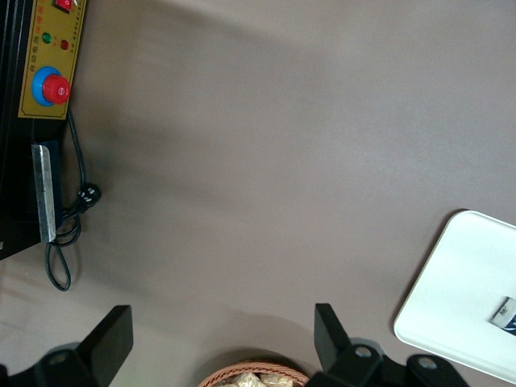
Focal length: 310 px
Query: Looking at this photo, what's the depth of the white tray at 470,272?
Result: around 52.6 cm
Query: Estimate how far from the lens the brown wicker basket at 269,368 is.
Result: around 54.4 cm
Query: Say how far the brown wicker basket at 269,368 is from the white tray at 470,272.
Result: around 38.2 cm
